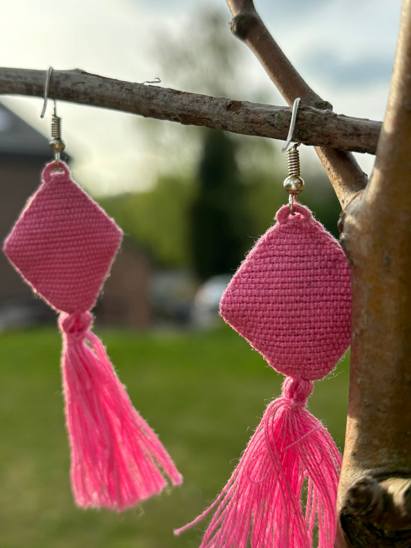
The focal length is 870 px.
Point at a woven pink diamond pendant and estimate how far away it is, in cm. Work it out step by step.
Pixel: (293, 296)
Edges: (287, 206), (297, 377)
Size in the image = √((297 - 287)² + (377 - 206)²) = 171 px
True size ≈ 2.7 cm
Distance = focal length × true size / size in the image = 870 × 2.7 / 171 = 13.7 cm
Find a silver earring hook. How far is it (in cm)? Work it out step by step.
Pixel: (55, 122)
Edges: (49, 68), (57, 167)
Size in the image = √((57 - 49)² + (167 - 68)²) = 99 px
True size ≈ 1.9 cm
Distance = focal length × true size / size in the image = 870 × 1.9 / 99 = 16.7 cm
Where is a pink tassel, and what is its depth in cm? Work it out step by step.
Pixel: (106, 427)
Edges: (67, 313), (132, 504)
Size in the image = √((132 - 67)² + (504 - 313)²) = 202 px
True size ≈ 4.0 cm
Distance = focal length × true size / size in the image = 870 × 4.0 / 202 = 17.2 cm
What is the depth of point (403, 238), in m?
0.12
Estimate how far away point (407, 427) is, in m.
0.13
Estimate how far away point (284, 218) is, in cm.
13.8
